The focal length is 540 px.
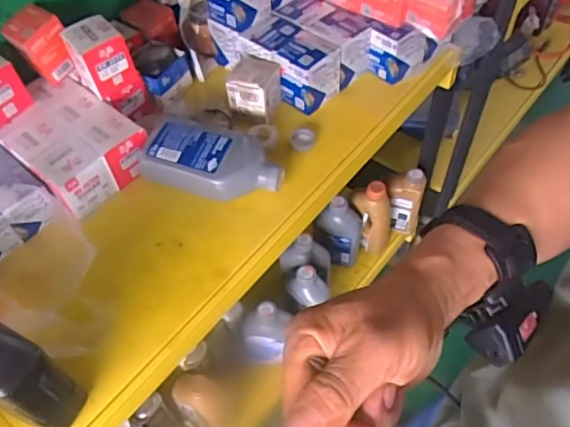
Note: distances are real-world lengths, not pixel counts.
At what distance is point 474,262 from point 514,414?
0.497ft

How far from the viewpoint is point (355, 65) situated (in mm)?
965

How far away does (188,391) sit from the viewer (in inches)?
38.78

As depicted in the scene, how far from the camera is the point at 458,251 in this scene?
342mm

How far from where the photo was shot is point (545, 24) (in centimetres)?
188.5

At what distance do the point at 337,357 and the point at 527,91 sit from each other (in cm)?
167.6

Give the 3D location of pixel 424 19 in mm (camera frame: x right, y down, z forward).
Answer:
(225, -313, 898)

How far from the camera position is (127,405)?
67.6 cm

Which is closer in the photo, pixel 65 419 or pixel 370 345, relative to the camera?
pixel 370 345

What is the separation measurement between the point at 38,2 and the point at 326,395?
86.8 centimetres

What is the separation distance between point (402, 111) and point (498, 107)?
857 millimetres

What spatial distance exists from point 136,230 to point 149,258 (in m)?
0.05

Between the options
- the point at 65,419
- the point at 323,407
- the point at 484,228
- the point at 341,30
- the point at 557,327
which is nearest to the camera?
the point at 323,407

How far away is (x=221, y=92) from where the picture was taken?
995mm

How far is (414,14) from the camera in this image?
2.964 ft

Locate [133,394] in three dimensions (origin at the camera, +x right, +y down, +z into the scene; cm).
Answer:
(-19.4, 23.2, 68.1)

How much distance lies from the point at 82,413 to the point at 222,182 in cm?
36.5

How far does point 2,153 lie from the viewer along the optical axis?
0.82 metres

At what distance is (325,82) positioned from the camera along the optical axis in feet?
3.03

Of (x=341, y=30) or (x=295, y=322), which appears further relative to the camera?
(x=341, y=30)

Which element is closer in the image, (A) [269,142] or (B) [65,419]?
(B) [65,419]

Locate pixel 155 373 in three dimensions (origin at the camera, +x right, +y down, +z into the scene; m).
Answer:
(-0.167, 0.207, 0.690)

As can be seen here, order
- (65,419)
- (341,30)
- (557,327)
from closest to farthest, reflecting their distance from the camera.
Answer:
(557,327) → (65,419) → (341,30)
